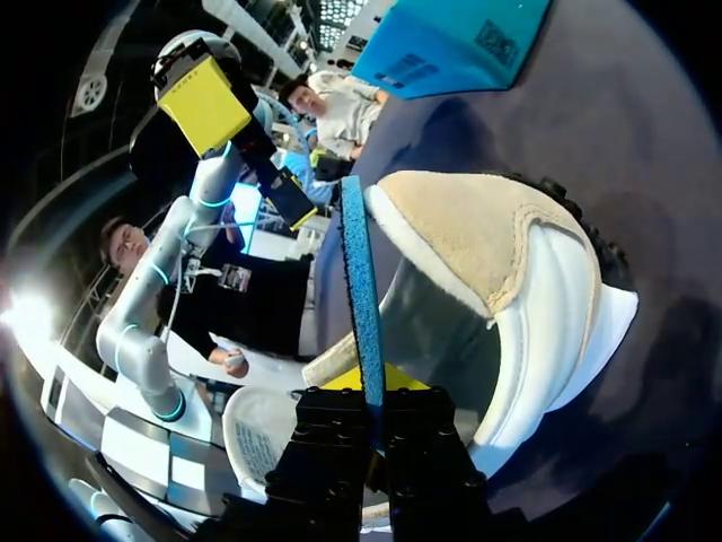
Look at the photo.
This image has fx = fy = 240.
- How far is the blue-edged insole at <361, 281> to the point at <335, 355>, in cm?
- ~5.5 cm
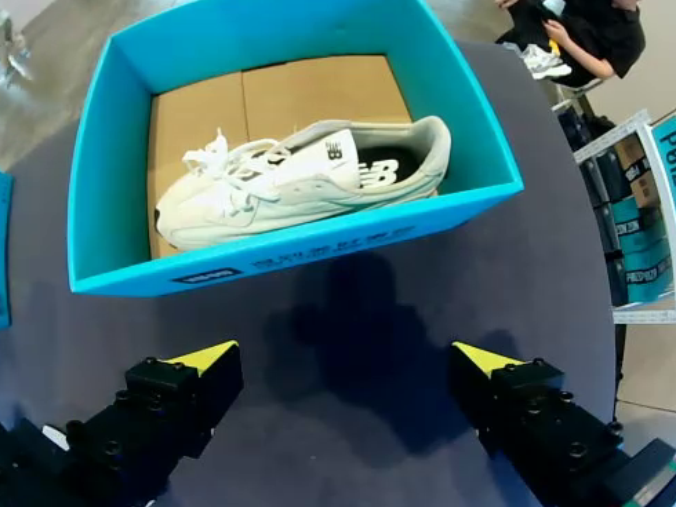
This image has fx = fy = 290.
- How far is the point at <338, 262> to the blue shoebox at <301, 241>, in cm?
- ~13.1 cm
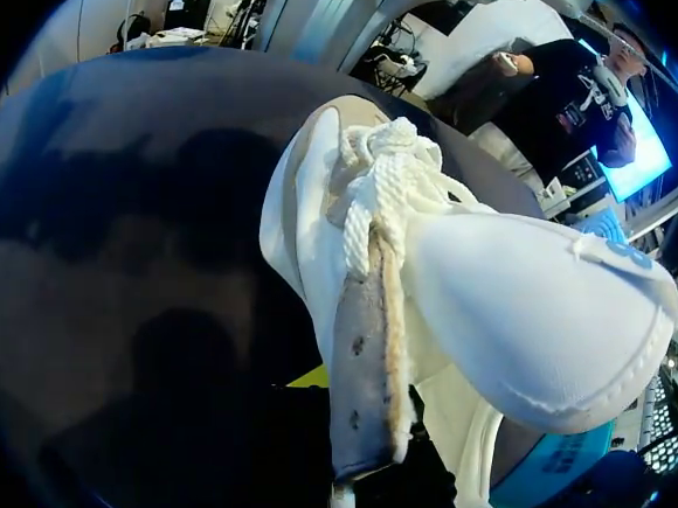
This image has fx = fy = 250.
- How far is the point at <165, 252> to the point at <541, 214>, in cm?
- ~90.4 cm
